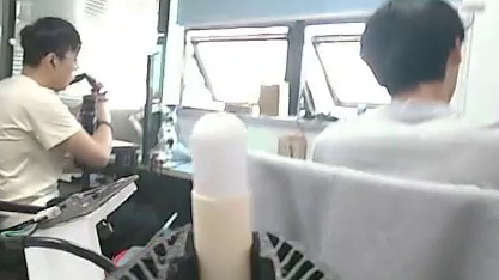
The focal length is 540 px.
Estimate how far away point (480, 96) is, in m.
2.30
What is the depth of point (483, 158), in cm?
81.9
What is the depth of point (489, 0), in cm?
228.0
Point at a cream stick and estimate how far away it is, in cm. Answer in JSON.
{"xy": [222, 227], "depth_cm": 12.5}
